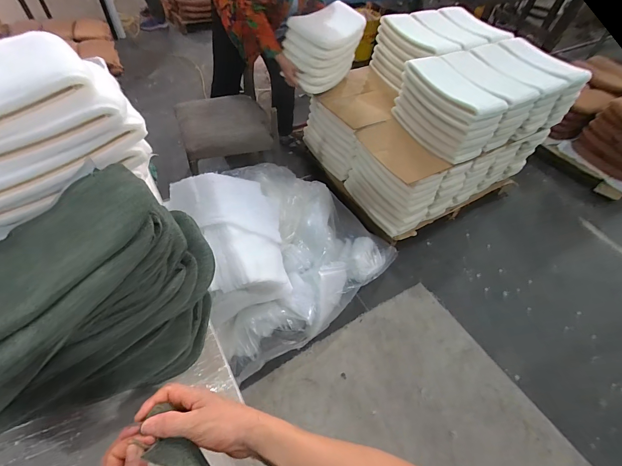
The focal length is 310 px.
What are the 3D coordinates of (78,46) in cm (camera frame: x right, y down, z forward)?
(-160.4, -128.7, 214.6)

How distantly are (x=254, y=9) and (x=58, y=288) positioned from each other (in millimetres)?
1402

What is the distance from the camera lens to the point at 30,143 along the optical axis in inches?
21.61

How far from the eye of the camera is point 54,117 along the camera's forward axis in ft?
1.795

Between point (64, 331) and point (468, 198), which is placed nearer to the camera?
point (64, 331)

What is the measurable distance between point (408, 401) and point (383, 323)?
34.2cm

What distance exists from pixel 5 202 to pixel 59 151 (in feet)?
0.456

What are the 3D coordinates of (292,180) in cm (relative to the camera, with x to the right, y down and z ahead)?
(-9.3, -26.0, 155.3)

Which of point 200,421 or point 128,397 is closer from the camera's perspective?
point 200,421

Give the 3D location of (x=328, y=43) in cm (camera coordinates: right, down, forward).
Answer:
(7.7, -84.4, 140.0)

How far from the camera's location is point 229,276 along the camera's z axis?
43.45 inches

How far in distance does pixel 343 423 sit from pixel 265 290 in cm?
59.9

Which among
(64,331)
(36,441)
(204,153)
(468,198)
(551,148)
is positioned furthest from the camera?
(551,148)

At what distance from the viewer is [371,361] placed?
1368 mm

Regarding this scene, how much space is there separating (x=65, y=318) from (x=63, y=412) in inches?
9.49

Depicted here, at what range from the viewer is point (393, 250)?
5.558ft

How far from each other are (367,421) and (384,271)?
67.9 cm

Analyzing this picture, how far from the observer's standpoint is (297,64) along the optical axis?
4.948ft

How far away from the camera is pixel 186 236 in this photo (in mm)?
613

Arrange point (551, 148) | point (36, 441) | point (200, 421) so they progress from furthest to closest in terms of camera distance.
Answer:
point (551, 148) > point (36, 441) > point (200, 421)

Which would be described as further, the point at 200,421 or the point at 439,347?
the point at 439,347

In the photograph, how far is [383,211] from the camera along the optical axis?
5.398 feet

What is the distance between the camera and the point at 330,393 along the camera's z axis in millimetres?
1290
